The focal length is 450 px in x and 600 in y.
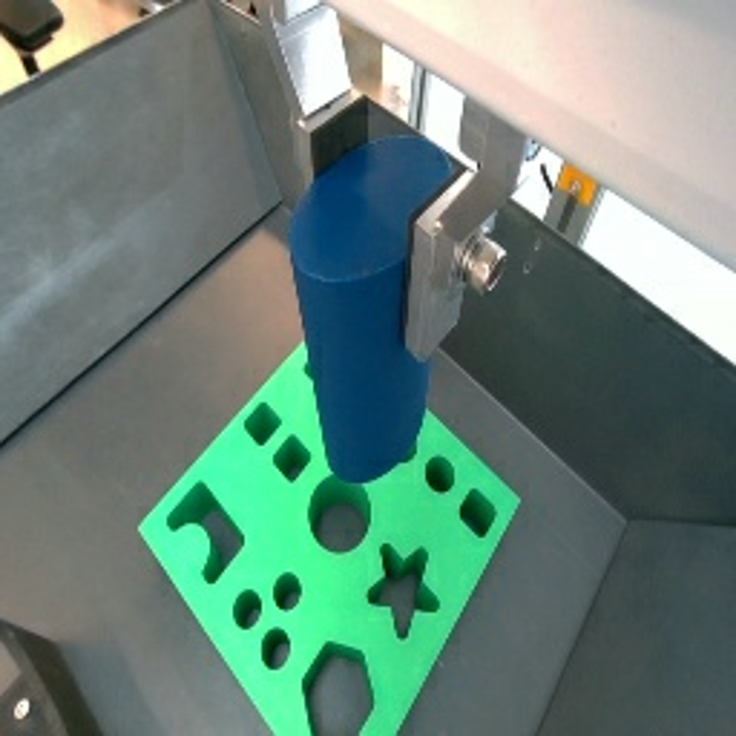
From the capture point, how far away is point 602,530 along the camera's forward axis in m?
0.429

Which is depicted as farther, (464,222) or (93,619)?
(93,619)

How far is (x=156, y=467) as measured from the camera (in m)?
0.444

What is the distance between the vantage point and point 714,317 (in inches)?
16.32

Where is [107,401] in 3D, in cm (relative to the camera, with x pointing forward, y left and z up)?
(47.4, 26.8, -2.7)

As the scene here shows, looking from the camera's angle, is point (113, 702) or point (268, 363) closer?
point (113, 702)

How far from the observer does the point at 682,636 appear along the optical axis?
1.097 ft

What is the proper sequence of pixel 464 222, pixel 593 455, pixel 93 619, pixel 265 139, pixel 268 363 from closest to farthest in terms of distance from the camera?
1. pixel 464 222
2. pixel 93 619
3. pixel 593 455
4. pixel 268 363
5. pixel 265 139

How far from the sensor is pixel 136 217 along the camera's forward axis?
1.670 feet

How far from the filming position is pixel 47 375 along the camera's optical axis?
1.529 feet

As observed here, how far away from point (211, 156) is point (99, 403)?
25.7cm

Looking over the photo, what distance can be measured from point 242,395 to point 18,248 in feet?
0.820

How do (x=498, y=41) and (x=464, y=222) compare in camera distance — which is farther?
(x=464, y=222)

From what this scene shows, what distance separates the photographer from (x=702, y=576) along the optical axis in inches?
13.89

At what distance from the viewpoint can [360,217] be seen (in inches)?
5.08

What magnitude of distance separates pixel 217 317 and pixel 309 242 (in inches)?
16.78

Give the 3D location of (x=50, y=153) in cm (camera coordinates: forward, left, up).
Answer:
(46.2, 32.1, 16.7)

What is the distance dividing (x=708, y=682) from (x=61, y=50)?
212.1 cm

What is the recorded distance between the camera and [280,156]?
578mm

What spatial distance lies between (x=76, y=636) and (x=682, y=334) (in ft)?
1.744

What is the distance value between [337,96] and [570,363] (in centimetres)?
35.3

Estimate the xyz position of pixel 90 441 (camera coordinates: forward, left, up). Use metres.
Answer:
(0.454, 0.274, -0.056)

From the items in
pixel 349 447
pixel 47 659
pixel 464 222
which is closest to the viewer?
pixel 464 222
